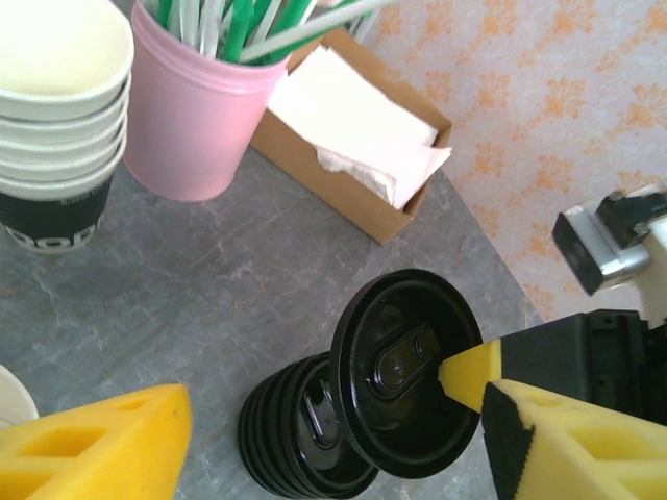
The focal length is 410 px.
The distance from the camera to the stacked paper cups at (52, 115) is 17.9 cm.
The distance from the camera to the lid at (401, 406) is 19.5 cm.
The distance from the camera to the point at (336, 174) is 41.8 cm.
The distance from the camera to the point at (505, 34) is 53.9 cm.
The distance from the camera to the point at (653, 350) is 16.7 cm.
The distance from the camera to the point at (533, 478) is 7.0 cm.
